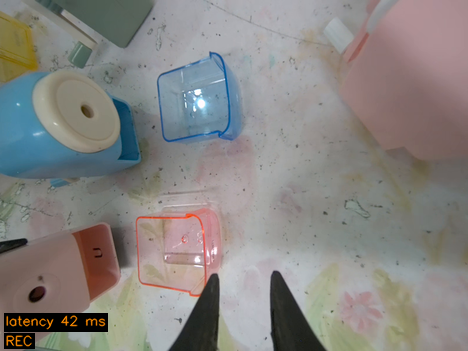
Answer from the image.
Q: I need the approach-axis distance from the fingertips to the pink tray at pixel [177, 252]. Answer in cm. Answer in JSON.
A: {"answer_cm": 6.7}
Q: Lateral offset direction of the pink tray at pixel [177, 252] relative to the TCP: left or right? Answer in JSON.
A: {"answer": "left"}
